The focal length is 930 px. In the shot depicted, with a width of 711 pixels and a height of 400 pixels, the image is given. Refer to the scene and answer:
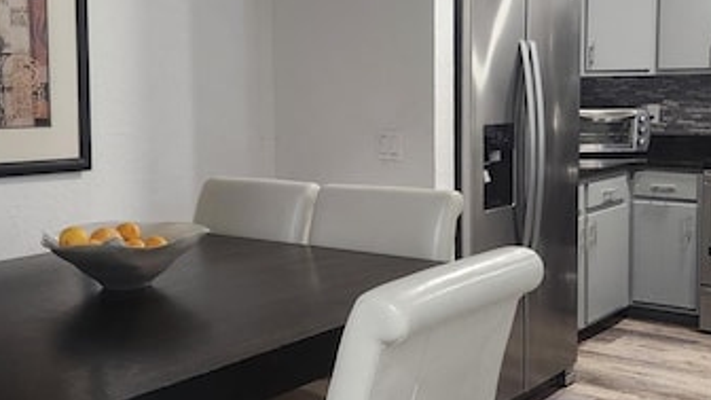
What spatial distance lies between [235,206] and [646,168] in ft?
9.48

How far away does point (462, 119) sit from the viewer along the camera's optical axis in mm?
3427

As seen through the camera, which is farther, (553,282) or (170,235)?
(553,282)

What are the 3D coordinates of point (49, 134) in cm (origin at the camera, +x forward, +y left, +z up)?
(288, 96, 21)

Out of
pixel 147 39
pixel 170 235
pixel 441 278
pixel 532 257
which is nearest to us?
pixel 441 278

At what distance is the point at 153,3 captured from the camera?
10.5 ft

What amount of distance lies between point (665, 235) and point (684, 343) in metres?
0.60

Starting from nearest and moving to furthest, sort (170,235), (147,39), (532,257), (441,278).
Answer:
(441,278) → (532,257) → (170,235) → (147,39)

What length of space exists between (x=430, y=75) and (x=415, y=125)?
0.19 m

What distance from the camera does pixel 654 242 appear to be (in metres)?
5.04

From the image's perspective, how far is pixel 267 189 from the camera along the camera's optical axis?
9.28 feet

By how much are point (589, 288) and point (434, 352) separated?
339cm

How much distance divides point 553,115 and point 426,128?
80cm

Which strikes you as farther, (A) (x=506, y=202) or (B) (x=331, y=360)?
(A) (x=506, y=202)

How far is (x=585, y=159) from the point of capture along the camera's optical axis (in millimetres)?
4937

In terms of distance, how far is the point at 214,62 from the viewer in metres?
3.46

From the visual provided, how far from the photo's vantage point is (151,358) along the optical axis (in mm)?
1496

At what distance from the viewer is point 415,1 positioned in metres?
3.29

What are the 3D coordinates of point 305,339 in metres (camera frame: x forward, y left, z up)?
(1.64, 0.09, -0.24)

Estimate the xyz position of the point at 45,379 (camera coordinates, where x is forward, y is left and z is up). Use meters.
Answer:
(1.39, 0.47, -0.27)

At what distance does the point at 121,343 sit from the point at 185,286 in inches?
19.3

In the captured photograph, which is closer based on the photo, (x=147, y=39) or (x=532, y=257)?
(x=532, y=257)

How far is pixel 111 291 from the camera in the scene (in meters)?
2.01
